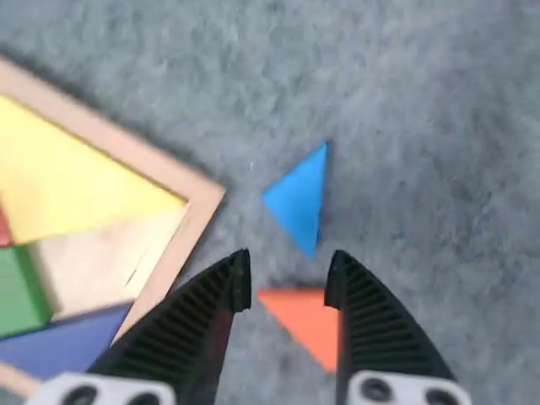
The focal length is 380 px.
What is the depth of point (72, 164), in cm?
14.7
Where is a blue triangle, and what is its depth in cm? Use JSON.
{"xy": [293, 198], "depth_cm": 15.7}
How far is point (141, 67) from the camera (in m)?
0.153
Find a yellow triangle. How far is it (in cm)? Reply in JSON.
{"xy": [61, 186], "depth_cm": 14.9}
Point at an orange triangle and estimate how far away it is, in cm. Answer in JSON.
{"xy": [300, 311], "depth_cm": 16.3}
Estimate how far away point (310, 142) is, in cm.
16.2
